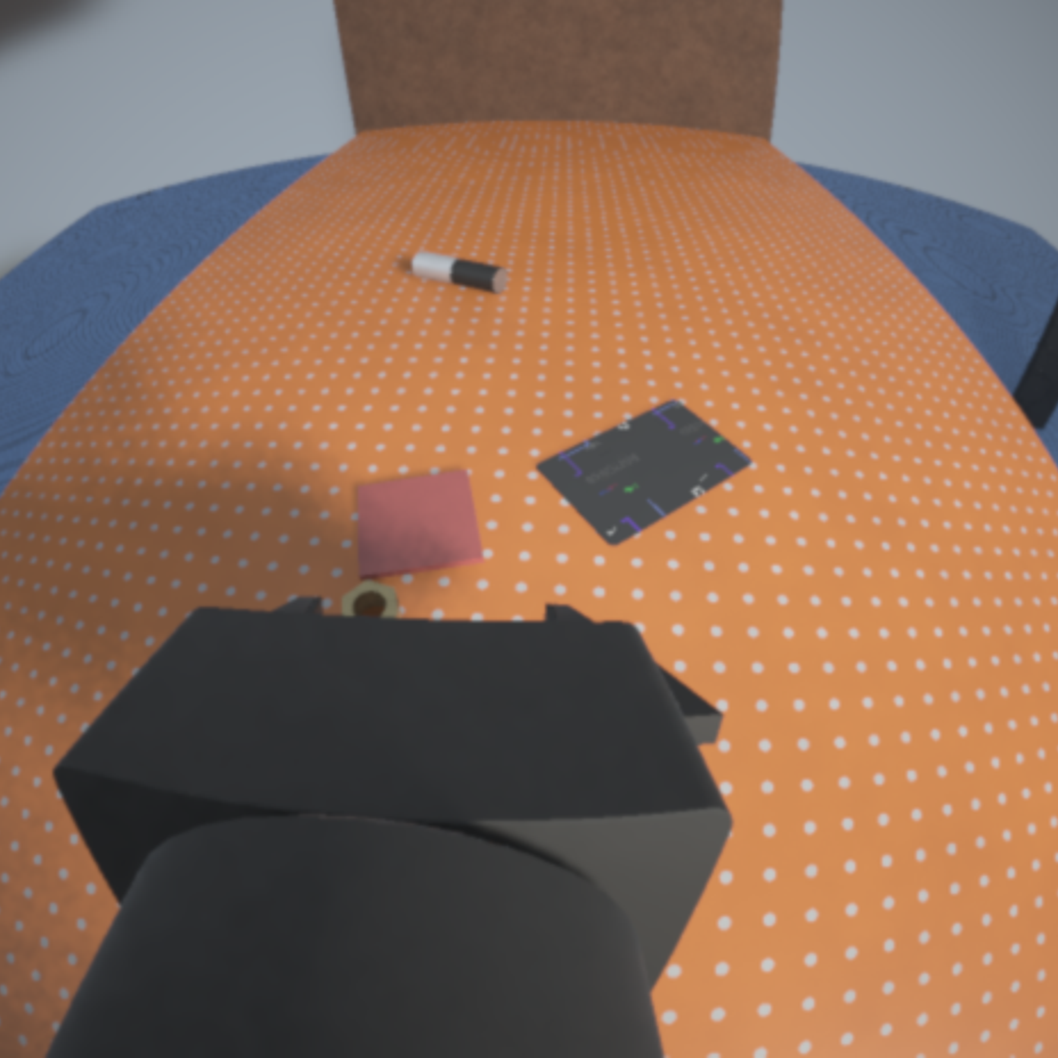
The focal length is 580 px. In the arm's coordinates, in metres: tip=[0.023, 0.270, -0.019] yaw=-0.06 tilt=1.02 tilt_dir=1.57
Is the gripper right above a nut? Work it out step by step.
Nut: at (372, 598)
Spot straight below the gripper: (448, 670)
Error right in the image ≈ -0.028 m
Error up in the image ≈ 0.026 m
Image right, in the arm's axes = (cos(yaw), sin(yaw)) = (cos(-0.06), sin(-0.06)) = (0.998, -0.060)
Image up, in the arm's axes = (-sin(yaw), cos(yaw)) = (0.060, 0.998)
Move = error right × image right + error up × image up = -0.028 × (0.998, -0.060) + 0.026 × (0.060, 0.998) = (-0.026, 0.028) m
New position = tip + move = (0.023, 0.270) + (-0.026, 0.028) = (-0.003, 0.298) m
Length of the move = √((-0.026)² + 0.028²) = 0.038 m
Lined up (within 0.02 m)? 0.038 ≥ 0.02, so no
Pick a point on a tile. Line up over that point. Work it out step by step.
Tile: at (418, 525)
Spot straight below the gripper: (448, 670)
Error right in the image ≈ -0.014 m
Error up in the image ≈ 0.061 m
Image right, in the arm's axes = (cos(yaw), sin(yaw)) = (cos(-0.06), sin(-0.06)) = (0.998, -0.060)
Image up, in the arm's axes = (-sin(yaw), cos(yaw)) = (0.060, 0.998)
Move = error right × image right + error up × image up = -0.014 × (0.998, -0.060) + 0.061 × (0.060, 0.998) = (-0.010, 0.062) m
New position = tip + move = (0.023, 0.270) + (-0.010, 0.062) = (0.013, 0.332) m
Length of the move = √((-0.010)² + 0.062²) = 0.063 m
Lined up to begin with (within 0.02 m)? 0.063 ≥ 0.02, so no
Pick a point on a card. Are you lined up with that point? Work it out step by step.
Card: at (641, 470)
Spot straight below the gripper: (448, 670)
Error right in the image ≈ 0.080 m
Error up in the image ≈ 0.089 m
Image right, in the arm's axes = (cos(yaw), sin(yaw)) = (cos(-0.06), sin(-0.06)) = (0.998, -0.060)
Image up, in the arm's axes = (-sin(yaw), cos(yaw)) = (0.060, 0.998)
Move = error right × image right + error up × image up = 0.080 × (0.998, -0.060) + 0.089 × (0.060, 0.998) = (0.085, 0.084) m
New position = tip + move = (0.023, 0.270) + (0.085, 0.084) = (0.108, 0.354) m
Length of the move = √(0.085² + 0.084²) = 0.120 m
Lined up (within 0.02 m)? 0.120 ≥ 0.02, so no
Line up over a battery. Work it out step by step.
Battery: at (461, 272)
Spot straight below the gripper: (448, 670)
Error right in the image ≈ -0.002 m
Error up in the image ≈ 0.261 m
Image right, in the arm's axes = (cos(yaw), sin(yaw)) = (cos(-0.06), sin(-0.06)) = (0.998, -0.060)
Image up, in the arm's axes = (-sin(yaw), cos(yaw)) = (0.060, 0.998)
Move = error right × image right + error up × image up = -0.002 × (0.998, -0.060) + 0.261 × (0.060, 0.998) = (0.014, 0.261) m
New position = tip + move = (0.023, 0.270) + (0.014, 0.261) = (0.037, 0.531) m
Length of the move = √(0.014² + 0.261²) = 0.261 m
Lined up to begin with (within 0.02 m)? 0.261 ≥ 0.02, so no
